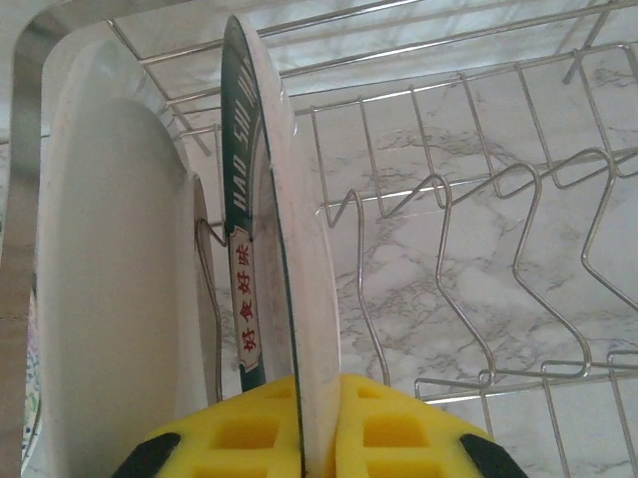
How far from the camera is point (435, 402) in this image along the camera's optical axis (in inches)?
8.53

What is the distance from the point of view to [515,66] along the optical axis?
0.801 ft

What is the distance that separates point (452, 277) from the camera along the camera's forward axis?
0.229 meters

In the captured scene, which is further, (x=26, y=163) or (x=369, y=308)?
(x=369, y=308)

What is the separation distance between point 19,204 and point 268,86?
13.8 centimetres

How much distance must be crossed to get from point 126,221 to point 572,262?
0.227 meters

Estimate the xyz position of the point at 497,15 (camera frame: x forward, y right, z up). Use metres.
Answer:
(0.208, 0.095, 0.119)

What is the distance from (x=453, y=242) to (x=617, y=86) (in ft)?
0.452

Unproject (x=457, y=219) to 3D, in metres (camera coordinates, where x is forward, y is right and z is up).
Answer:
(0.235, 0.083, 0.012)

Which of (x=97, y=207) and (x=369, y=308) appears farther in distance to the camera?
(x=369, y=308)

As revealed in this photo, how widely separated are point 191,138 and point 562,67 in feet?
0.787

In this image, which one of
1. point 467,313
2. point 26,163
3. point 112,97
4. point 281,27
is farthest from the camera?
point 467,313

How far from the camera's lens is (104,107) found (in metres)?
0.094

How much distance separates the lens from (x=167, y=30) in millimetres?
189

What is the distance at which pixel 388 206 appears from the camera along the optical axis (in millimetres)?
243

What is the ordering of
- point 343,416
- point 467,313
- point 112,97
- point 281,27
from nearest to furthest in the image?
1. point 343,416
2. point 112,97
3. point 281,27
4. point 467,313

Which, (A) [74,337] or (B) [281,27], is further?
(B) [281,27]

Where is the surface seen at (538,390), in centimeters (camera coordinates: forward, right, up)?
(21.0, 11.8, -8.2)

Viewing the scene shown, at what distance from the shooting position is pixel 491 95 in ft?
0.811

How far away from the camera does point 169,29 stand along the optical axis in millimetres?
189

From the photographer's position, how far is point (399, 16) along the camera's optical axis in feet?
0.668

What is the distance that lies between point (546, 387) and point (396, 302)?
0.091 m

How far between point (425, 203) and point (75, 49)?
0.650 feet
